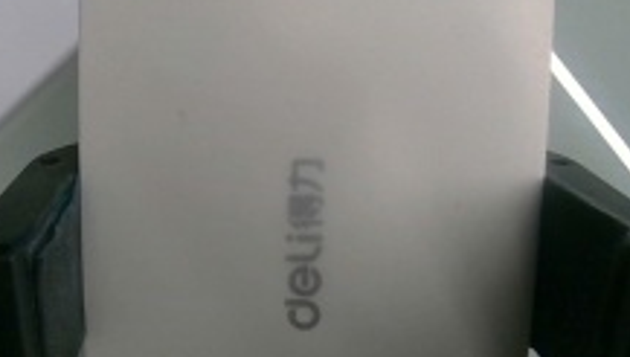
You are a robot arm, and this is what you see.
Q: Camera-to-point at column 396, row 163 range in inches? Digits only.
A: 3.4
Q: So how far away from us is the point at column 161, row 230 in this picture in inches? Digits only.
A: 3.3
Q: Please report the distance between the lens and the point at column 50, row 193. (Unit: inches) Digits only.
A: 3.1
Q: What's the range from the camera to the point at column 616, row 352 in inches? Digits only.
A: 3.0
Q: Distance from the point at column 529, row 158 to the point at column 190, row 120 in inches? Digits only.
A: 1.8
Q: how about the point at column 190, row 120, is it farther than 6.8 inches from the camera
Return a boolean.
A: False
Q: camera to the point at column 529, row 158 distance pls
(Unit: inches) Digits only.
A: 3.5
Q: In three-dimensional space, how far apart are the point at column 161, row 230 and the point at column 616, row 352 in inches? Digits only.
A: 2.3
